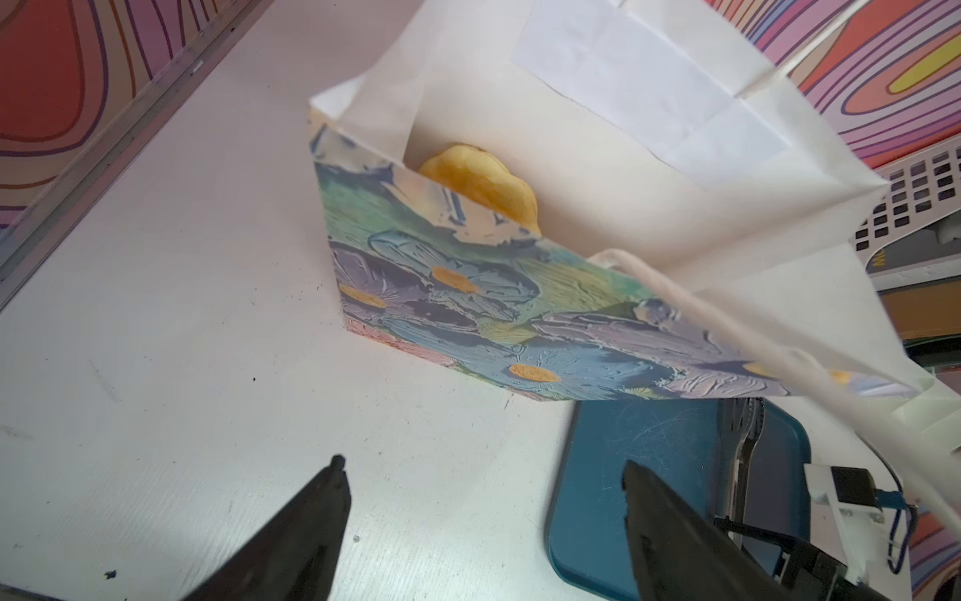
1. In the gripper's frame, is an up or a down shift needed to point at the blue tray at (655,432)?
Shift down.
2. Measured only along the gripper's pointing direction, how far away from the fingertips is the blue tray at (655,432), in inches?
About 8.6 in, forward only.
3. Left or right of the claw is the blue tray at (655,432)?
Confirmed: right.
